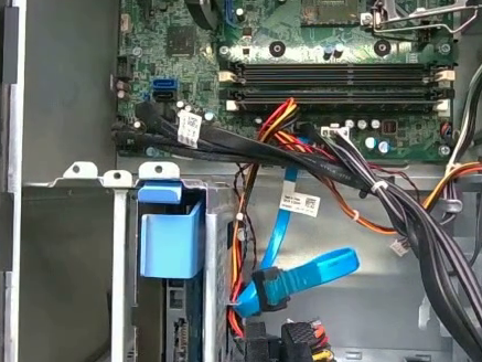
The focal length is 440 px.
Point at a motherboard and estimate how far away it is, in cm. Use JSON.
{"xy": [256, 7], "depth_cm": 31.8}
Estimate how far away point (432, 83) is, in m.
0.297
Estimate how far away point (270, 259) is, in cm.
26.9
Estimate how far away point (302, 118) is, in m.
0.310
